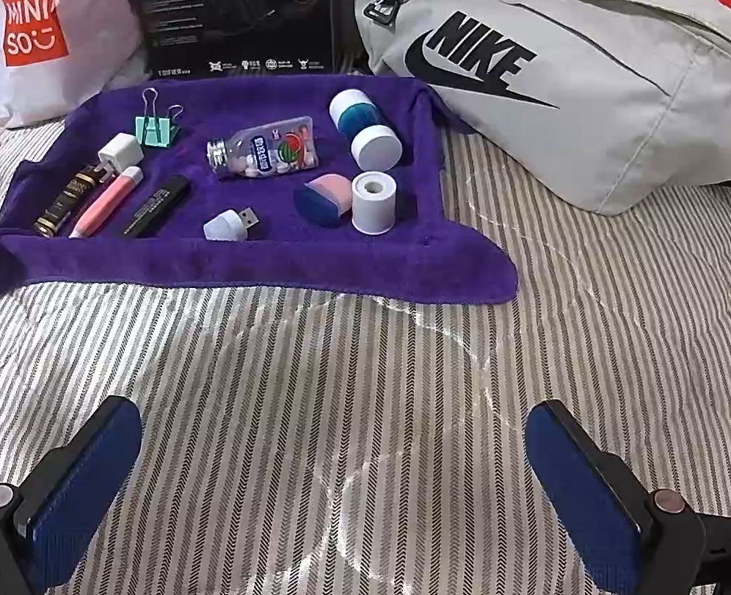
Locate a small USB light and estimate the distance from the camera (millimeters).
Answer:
[230, 224], 275 millimeters

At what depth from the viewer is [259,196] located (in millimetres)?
319

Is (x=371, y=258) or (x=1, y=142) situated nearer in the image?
(x=371, y=258)

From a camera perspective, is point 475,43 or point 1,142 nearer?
point 475,43

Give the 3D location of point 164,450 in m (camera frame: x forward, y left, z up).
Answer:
(0.214, 0.105, -0.083)

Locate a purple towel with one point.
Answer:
(252, 268)

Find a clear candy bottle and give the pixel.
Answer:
(263, 152)

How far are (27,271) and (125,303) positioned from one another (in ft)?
0.318

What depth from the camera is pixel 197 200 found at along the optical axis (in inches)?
12.49

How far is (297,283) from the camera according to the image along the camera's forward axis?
26.9 cm

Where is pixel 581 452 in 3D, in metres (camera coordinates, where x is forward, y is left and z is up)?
(0.082, -0.045, -0.032)

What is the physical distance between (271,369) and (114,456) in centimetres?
15.9

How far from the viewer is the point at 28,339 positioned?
0.250 meters

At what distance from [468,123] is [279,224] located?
0.185m

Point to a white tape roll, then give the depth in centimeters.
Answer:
(373, 202), 27.7 centimeters

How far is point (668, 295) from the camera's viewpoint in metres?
0.277

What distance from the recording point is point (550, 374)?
0.245 metres

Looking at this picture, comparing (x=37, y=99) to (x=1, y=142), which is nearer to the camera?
(x=37, y=99)

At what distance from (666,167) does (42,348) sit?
0.453m

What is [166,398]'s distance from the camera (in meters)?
0.233

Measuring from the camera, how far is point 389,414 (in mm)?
232
